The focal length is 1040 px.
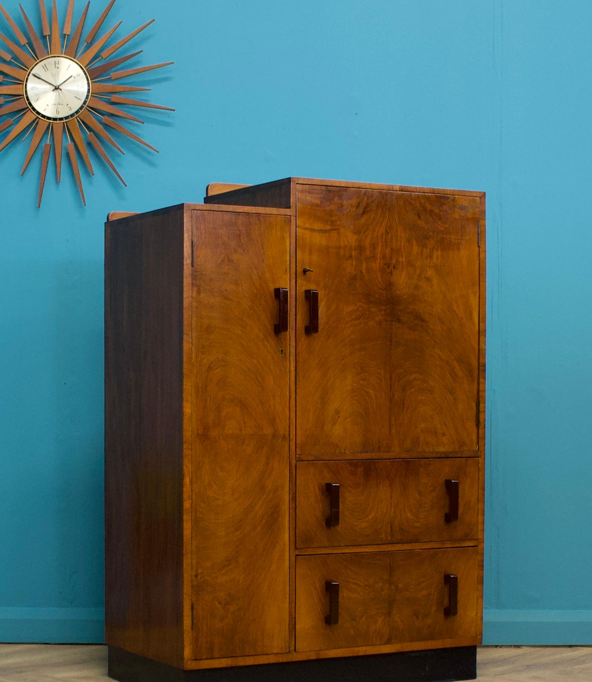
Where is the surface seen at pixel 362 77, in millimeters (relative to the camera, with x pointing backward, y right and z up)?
(-3758, 240, 950)

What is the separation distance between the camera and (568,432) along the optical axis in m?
3.75

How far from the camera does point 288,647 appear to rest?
288cm

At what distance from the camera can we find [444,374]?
10.2ft

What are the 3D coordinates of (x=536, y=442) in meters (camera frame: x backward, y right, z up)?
(-3.73, 0.87, -0.36)

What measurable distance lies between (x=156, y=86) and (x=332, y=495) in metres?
1.64

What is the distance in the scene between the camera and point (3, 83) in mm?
3616

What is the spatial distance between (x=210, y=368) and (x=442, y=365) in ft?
2.40

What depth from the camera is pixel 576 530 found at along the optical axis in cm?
374

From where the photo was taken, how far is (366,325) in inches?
118

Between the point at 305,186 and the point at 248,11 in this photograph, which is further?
the point at 248,11

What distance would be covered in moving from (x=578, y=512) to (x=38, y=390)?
77.8 inches

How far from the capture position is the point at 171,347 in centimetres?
283

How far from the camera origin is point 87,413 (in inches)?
142

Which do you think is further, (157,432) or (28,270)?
(28,270)

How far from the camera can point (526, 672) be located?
10.6 feet

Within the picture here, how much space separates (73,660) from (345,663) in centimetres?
93

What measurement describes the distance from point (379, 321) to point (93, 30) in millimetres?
1504

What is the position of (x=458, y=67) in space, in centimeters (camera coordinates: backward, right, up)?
(-378, 59, 99)

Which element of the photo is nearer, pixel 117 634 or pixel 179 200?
pixel 117 634

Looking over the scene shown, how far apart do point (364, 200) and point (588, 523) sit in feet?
5.11
